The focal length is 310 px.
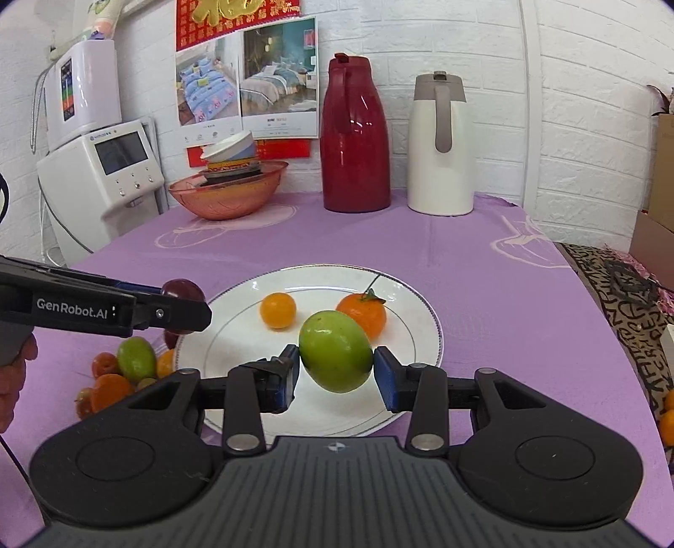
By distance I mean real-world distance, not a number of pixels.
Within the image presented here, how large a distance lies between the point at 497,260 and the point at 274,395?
1.180ft

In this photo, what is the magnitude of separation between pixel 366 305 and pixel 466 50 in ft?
1.879

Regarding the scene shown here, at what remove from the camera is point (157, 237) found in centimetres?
54.8

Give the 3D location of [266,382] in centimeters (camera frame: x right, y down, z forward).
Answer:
(-2.3, 3.4, 9.4)

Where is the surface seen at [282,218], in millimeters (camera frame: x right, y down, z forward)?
(-103, -105, 571)

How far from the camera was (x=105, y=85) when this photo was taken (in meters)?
0.564

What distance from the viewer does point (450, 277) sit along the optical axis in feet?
1.105

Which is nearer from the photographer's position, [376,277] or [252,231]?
[376,277]

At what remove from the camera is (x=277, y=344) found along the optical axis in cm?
25.1

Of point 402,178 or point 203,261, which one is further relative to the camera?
point 402,178

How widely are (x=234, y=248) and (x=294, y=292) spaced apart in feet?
0.654

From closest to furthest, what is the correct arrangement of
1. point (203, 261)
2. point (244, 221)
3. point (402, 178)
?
point (203, 261) → point (244, 221) → point (402, 178)

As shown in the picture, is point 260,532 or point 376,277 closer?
point 260,532

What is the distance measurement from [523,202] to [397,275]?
428mm

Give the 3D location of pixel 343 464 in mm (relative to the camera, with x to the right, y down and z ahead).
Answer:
(1, 35, 51)

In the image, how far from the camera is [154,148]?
2.431ft

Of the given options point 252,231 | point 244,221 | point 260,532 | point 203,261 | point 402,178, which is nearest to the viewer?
point 260,532

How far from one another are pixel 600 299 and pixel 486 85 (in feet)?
1.489

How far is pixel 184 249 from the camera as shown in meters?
0.474

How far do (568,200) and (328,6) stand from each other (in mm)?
667

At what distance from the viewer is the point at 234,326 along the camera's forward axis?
0.877 ft

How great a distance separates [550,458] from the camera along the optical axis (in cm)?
4.3

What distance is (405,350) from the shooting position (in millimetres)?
229
